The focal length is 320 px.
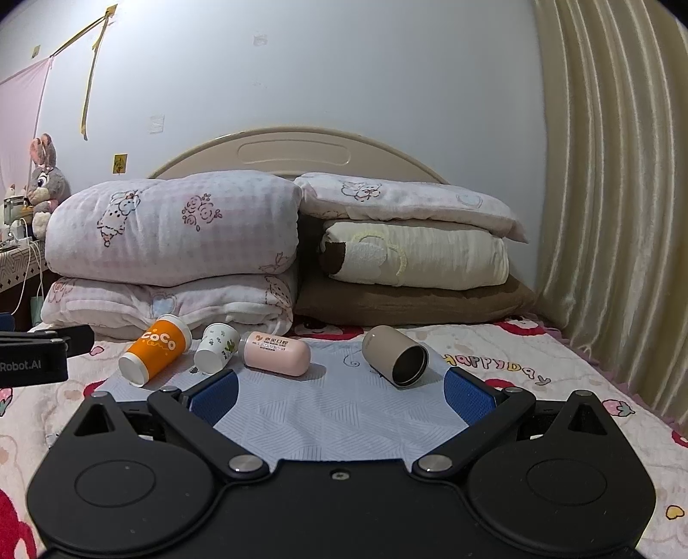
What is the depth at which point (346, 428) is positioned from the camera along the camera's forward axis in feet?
1.311

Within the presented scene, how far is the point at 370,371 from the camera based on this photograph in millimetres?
550

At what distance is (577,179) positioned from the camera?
933mm

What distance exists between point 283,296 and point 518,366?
53.2 cm

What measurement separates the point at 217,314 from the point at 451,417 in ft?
1.534

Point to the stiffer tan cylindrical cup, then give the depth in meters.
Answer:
(395,355), 0.481 meters

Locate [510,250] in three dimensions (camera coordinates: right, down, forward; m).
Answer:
(0.763, -0.219, 1.260)

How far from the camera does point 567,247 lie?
1033 millimetres

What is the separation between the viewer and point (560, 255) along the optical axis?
1063 millimetres

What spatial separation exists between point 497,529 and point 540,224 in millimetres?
1548

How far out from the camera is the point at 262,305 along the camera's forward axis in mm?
623

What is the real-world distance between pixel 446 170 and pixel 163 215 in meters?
1.030

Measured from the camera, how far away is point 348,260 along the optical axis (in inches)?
28.02

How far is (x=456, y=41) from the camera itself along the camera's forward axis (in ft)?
3.138

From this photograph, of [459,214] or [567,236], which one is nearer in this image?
[459,214]

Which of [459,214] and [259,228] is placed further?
[459,214]

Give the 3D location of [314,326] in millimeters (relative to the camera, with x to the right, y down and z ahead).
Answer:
(-58, 64, 780)

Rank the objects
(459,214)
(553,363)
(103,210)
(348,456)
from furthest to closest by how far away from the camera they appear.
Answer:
(459,214), (553,363), (103,210), (348,456)
